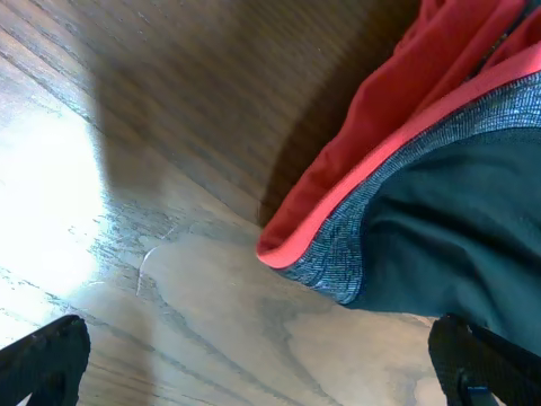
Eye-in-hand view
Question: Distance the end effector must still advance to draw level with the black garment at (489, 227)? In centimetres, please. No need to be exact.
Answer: about 9 centimetres

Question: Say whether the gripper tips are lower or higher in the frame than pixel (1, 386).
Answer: higher

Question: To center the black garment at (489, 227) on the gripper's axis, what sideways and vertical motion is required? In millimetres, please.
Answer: right by 118 millimetres and down by 21 millimetres

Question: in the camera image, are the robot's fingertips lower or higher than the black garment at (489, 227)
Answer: lower

